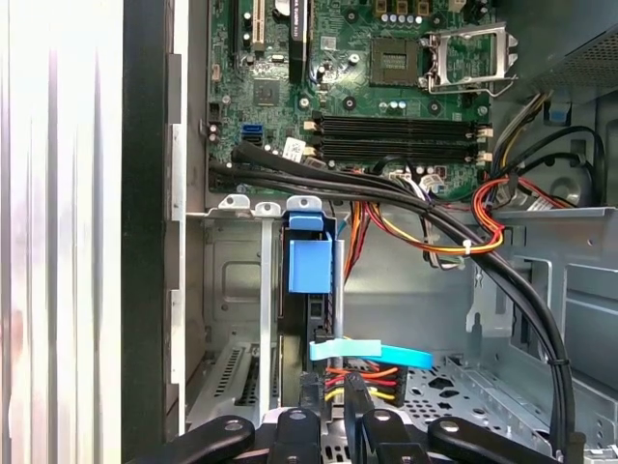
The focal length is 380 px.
[INFO] more remote of the disk at (318, 323) and the spot at (252, 389): The spot at (252, 389)
[INFO] the disk at (318, 323) / the spot at (252, 389) distance: 8.6 cm
[INFO] estimated 3D distance, the spot at (278, 404) to the spot at (155, 199): 11.8 cm
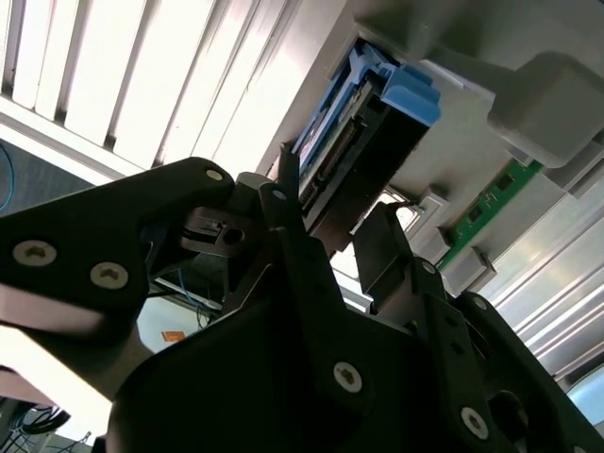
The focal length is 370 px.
[INFO] more remote of the spot at (518, 42) and the disk at (377, 124): The spot at (518, 42)
[INFO] the disk at (377, 124) / the spot at (544, 128) distance: 5.4 cm
[INFO] estimated 3D distance, the spot at (509, 170) to the spot at (518, 42): 8.1 cm
